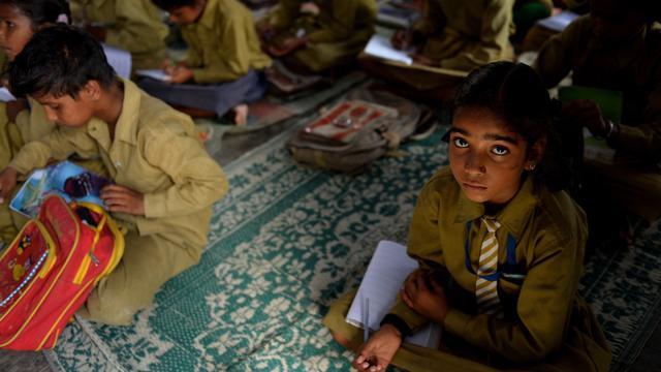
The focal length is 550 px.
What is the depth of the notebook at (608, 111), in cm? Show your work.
Endpoints: (589, 87), (590, 153)
Actual size ~ 26.1 cm
Apparent size = sqrt((590 - 589)**2 + (153 - 87)**2) = 66 px
Depth = focal length * actual size / apparent size = 550 * 26.1 / 66 = 217.5 cm
